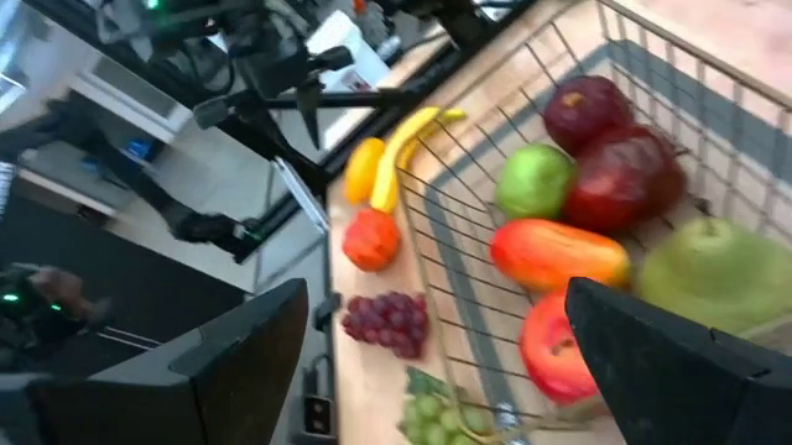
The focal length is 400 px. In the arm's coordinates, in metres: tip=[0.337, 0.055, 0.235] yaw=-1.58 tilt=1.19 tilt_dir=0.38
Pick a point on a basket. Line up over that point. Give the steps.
Basket: pixel (722, 113)
Where the gripper would land: (685, 437)
Gap right in the image ≈ 0.118 m
Gap up in the image ≈ 0.222 m
Image right, in the arm's axes = (cos(yaw), sin(yaw)) = (cos(-1.58), sin(-1.58)) = (-0.009, -1.000)
Image up, in the arm's axes = (-sin(yaw), cos(yaw)) = (1.000, -0.009)
Move = gap right * image right + gap up * image up = 0.118 * (-0.009, -1.000) + 0.222 * (1.000, -0.009) = (0.221, -0.120) m
New position = tip + move = (0.337, 0.055) + (0.221, -0.120) = (0.558, -0.065) m
Length of the move = sqrt(0.221^2 + (-0.120)^2) = 0.251 m
Lined up before moving (within 0.02 m)? 0.251 >= 0.02, so no
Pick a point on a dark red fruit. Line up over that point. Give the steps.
Dark red fruit: pixel (587, 110)
Where the gripper would land: (685, 437)
Gap right in the image ≈ 0.038 m (measured in the arm's xy plane; from this camera angle, the point appears left of the landing spot)
Gap up in the image ≈ 0.221 m
Image right, in the arm's axes = (cos(yaw), sin(yaw)) = (cos(-1.58), sin(-1.58)) = (-0.009, -1.000)
Image up, in the arm's axes = (-sin(yaw), cos(yaw)) = (1.000, -0.009)
Move = gap right * image right + gap up * image up = 0.038 * (-0.009, -1.000) + 0.221 * (1.000, -0.009) = (0.221, -0.040) m
New position = tip + move = (0.337, 0.055) + (0.221, -0.040) = (0.558, 0.015) m
Length of the move = sqrt(0.221^2 + (-0.040)^2) = 0.225 m
Lined up before moving (within 0.02 m)? 0.225 >= 0.02, so no
